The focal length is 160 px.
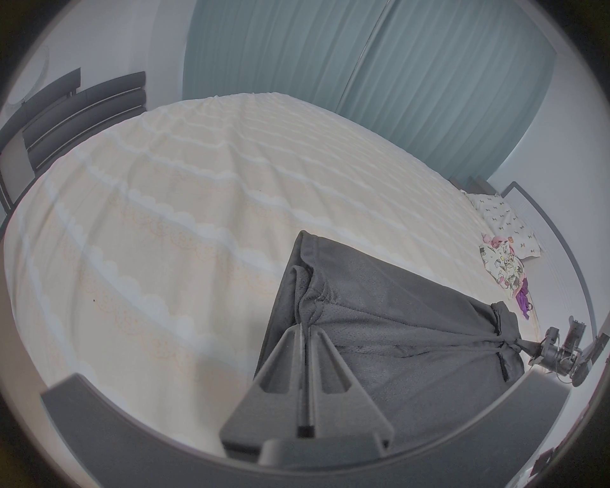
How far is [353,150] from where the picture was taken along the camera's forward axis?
1.401 ft

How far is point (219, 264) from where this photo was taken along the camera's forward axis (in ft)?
0.39

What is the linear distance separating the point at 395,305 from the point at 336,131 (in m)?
0.62

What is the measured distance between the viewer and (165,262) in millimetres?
104

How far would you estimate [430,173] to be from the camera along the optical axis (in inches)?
31.51

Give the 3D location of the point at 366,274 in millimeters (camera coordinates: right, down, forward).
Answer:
(60, 30, 154)

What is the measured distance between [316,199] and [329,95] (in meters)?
1.43

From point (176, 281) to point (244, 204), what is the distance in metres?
0.10

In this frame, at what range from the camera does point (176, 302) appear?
0.304ft

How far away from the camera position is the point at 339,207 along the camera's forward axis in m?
0.22

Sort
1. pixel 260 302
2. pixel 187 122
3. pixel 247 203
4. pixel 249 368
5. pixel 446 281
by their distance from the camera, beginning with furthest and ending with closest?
pixel 187 122 → pixel 446 281 → pixel 247 203 → pixel 260 302 → pixel 249 368

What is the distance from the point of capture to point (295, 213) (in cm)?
18.4

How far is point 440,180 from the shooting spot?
0.82m

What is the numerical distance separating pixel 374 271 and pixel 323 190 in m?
0.14

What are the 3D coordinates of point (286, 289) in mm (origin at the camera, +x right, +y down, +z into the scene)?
(-14, 35, 124)

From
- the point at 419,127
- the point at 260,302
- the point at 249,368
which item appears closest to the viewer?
the point at 249,368

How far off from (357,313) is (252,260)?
0.10 m

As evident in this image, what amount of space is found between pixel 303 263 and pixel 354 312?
0.06m

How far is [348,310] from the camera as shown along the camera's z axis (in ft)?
0.42

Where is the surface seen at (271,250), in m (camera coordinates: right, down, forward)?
(-0.030, 0.006, 0.145)

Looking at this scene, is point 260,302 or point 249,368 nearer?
point 249,368

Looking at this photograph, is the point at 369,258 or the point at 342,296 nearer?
the point at 342,296

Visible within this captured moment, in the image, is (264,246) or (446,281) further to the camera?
(446,281)
